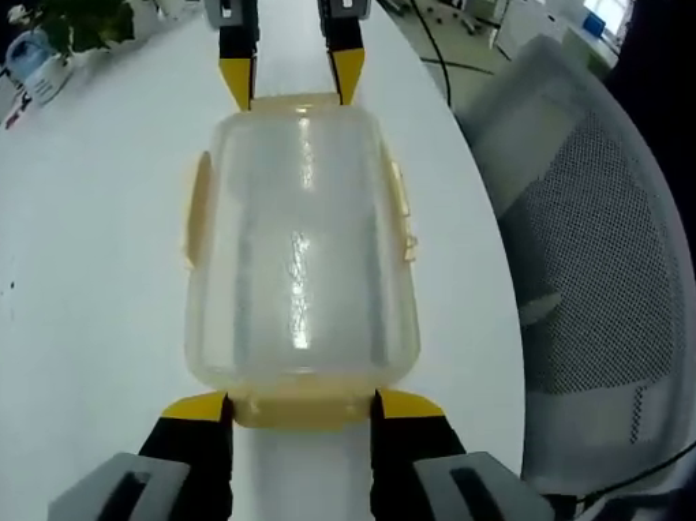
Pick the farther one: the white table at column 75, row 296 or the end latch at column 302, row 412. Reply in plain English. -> I'd go with the white table.
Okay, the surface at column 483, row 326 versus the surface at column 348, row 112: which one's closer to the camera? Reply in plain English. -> Looks like the surface at column 348, row 112.
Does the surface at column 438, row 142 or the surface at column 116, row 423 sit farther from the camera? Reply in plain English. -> The surface at column 438, row 142, it's more distant.
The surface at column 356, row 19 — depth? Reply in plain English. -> Close to 0.133 meters.
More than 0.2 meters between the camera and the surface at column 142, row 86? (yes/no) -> yes
